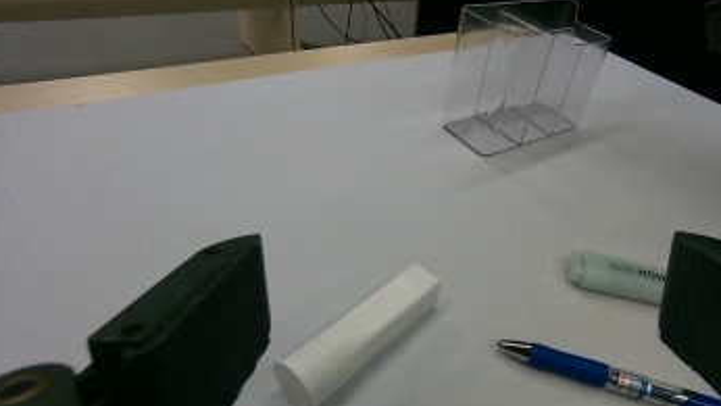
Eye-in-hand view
Give me a length estimate for the white tube seen at x=330, y=359.
A: 38.6 centimetres
B: 4.2 centimetres
C: 18.4 centimetres
D: 8.8 centimetres
Answer: D
What is the depth value of the white tube seen at x=330, y=359?
A: 10.1 centimetres
B: 19.2 centimetres
C: 2.8 centimetres
D: 5.3 centimetres
Answer: B
Would you mind estimating how wide the white tube seen at x=330, y=359 is?
A: 2.2 centimetres
B: 3.8 centimetres
C: 6.6 centimetres
Answer: A
